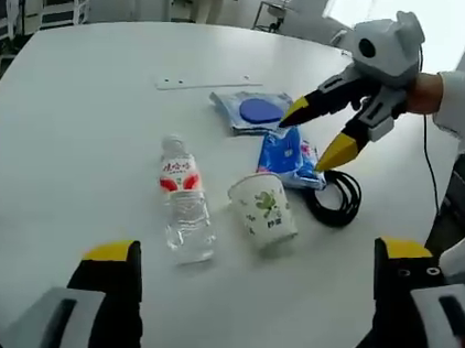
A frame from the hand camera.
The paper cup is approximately 59 millimetres in width.
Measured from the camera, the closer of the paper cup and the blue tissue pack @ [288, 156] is the paper cup.
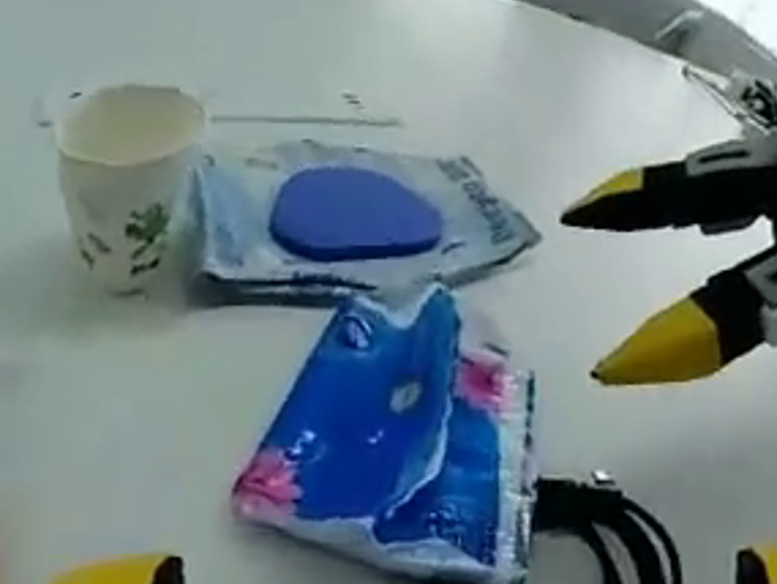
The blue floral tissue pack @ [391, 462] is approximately 109 millimetres in width.
